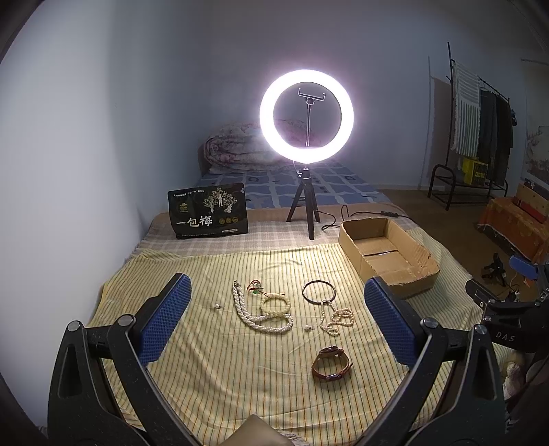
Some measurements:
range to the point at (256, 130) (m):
1.2
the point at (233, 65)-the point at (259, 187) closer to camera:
point at (259, 187)
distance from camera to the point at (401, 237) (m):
0.5
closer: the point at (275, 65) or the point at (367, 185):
point at (367, 185)
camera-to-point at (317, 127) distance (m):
1.7
